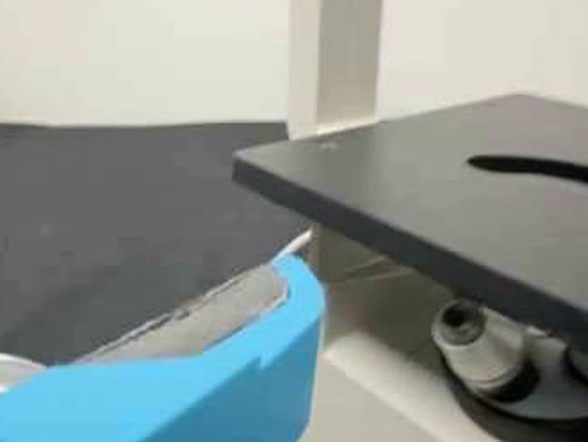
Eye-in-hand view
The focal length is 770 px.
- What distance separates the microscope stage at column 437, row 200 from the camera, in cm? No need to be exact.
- It's roughly 27 cm from the lens.
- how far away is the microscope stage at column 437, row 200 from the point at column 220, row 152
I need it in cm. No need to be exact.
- It's about 69 cm.
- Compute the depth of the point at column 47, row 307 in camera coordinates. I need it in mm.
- 594 mm, roughly.
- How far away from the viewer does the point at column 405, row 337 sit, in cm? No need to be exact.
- It's 36 cm away.
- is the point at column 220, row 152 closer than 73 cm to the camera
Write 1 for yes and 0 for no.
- 0
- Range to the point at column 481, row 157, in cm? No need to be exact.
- The point at column 481, row 157 sits about 32 cm away.
